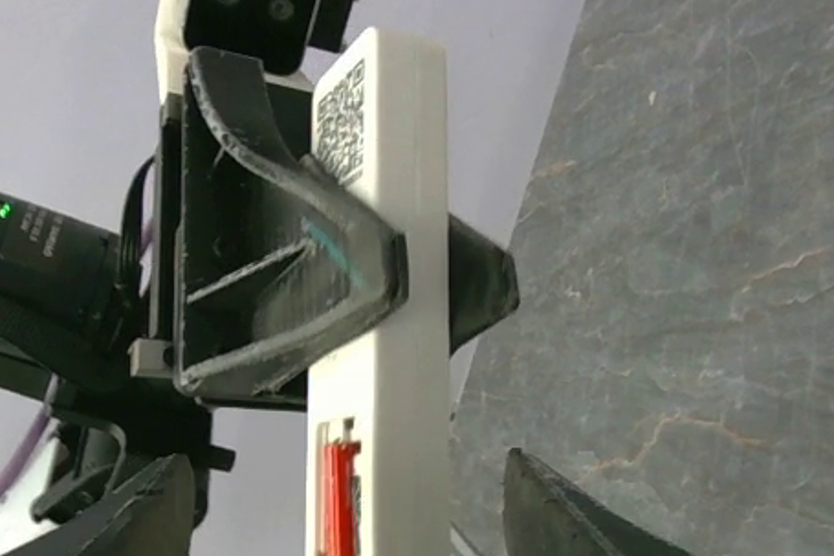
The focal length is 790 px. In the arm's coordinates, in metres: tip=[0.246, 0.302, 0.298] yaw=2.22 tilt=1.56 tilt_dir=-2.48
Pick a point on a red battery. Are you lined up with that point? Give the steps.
Red battery: at (332, 512)
Going straight down, the gripper lands: right of the picture
Offset right in the picture: about -0.027 m
Offset up in the picture: about 0.007 m
Picture right, in the arm's axes = (cos(yaw), sin(yaw)) = (cos(2.22), sin(2.22)) = (-0.605, 0.797)
Picture up, in the arm's axes = (-sin(yaw), cos(yaw)) = (-0.797, -0.605)
Move = offset right * picture right + offset up * picture up = -0.027 * (-0.605, 0.797) + 0.007 * (-0.797, -0.605) = (0.011, -0.026) m
Target = tip + move = (0.246, 0.302) + (0.011, -0.026) = (0.257, 0.276) m
Length of the move = sqrt(0.011^2 + (-0.026)^2) = 0.028 m
Lined up (within 0.02 m)? 0.028 >= 0.02, so no
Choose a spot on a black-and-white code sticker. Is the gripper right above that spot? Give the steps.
Black-and-white code sticker: at (345, 118)
Going straight down, the gripper lands: right of the picture
Offset right in the picture: about 0.020 m (measured parallel to the ground, though from here the point appears left of the landing spot)
Offset up in the picture: about 0.081 m
Picture right, in the arm's axes = (cos(yaw), sin(yaw)) = (cos(2.22), sin(2.22)) = (-0.605, 0.797)
Picture up, in the arm's axes = (-sin(yaw), cos(yaw)) = (-0.797, -0.605)
Move = offset right * picture right + offset up * picture up = 0.020 * (-0.605, 0.797) + 0.081 * (-0.797, -0.605) = (-0.077, -0.033) m
Target = tip + move = (0.246, 0.302) + (-0.077, -0.033) = (0.169, 0.269) m
Length of the move = sqrt((-0.077)^2 + (-0.033)^2) = 0.084 m
Lined up (within 0.02 m)? 0.084 >= 0.02, so no
